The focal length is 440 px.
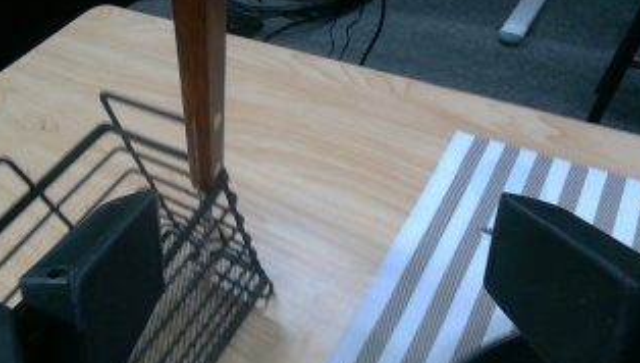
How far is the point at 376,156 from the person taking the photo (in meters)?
0.356

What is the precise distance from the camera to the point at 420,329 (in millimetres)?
264

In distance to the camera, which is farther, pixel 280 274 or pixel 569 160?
pixel 569 160

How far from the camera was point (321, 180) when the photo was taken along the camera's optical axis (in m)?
0.344

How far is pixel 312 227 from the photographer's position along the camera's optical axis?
31.7 centimetres

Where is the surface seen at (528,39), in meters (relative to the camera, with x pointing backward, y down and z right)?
(-1.409, -0.427, 0.626)

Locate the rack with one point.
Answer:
[186,249]

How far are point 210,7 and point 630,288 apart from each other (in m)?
0.110

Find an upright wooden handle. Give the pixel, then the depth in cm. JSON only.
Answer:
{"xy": [198, 66], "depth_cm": 12.8}

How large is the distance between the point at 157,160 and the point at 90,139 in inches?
6.65

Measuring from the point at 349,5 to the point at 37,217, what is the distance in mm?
1474

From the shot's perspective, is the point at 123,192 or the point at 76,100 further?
the point at 76,100

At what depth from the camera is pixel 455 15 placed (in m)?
1.536

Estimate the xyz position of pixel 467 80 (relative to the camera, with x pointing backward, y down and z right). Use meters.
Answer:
(-1.316, -0.287, 0.418)

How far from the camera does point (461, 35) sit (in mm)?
1455

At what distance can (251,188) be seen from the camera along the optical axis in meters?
0.346

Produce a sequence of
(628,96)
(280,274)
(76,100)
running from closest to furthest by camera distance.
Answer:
(280,274) < (76,100) < (628,96)

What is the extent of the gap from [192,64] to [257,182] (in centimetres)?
22.5

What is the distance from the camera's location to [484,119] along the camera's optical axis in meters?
0.371
